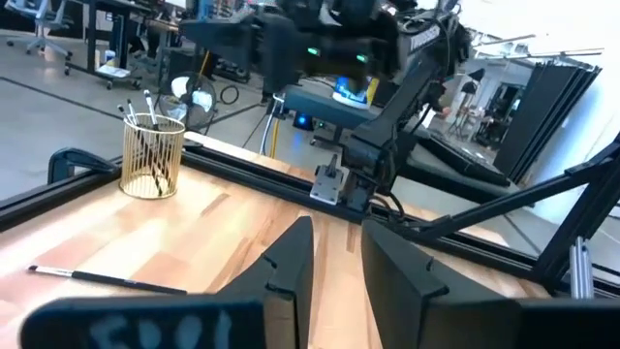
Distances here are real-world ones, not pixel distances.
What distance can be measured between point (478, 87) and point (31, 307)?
459.9 cm

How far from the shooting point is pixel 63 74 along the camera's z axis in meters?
3.539

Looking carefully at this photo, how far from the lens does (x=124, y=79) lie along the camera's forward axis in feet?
11.589

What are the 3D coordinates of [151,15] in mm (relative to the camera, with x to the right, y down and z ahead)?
(-1844, -1848, 3554)

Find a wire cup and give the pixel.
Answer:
(153,156)

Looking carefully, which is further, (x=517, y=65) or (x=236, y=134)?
(x=517, y=65)

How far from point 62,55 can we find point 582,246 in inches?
198.04

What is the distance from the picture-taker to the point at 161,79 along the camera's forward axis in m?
3.681

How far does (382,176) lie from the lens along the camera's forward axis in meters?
0.537

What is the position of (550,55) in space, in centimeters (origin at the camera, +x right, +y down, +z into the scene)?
(267.0, -136.8, 348.2)

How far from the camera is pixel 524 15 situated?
3.601m

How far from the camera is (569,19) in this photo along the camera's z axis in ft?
10.958

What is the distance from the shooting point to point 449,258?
1.773 ft

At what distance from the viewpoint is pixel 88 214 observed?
37.6cm

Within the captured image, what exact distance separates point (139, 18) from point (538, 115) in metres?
4.558

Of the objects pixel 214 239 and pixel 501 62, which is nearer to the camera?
pixel 214 239

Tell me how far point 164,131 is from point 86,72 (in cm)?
410.0

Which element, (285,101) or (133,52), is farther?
(133,52)
